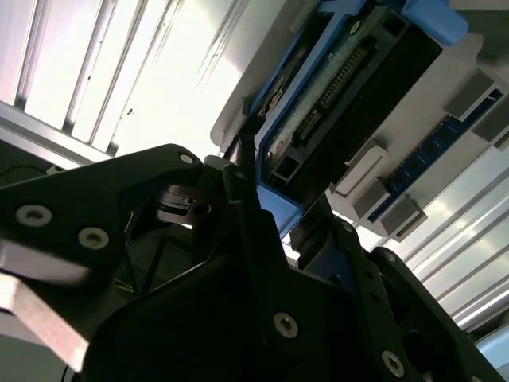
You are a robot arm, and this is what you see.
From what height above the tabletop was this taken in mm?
258 mm
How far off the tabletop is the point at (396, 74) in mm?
159 mm
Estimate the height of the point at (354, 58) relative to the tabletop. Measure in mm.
153 mm
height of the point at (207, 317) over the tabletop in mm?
214 mm
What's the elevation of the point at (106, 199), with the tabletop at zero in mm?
195 mm
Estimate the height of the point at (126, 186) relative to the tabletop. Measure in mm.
187 mm
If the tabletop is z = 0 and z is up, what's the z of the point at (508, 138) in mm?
31 mm
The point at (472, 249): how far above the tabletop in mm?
0 mm
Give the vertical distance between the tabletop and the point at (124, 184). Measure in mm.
187 mm
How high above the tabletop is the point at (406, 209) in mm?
21 mm
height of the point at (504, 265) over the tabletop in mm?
0 mm
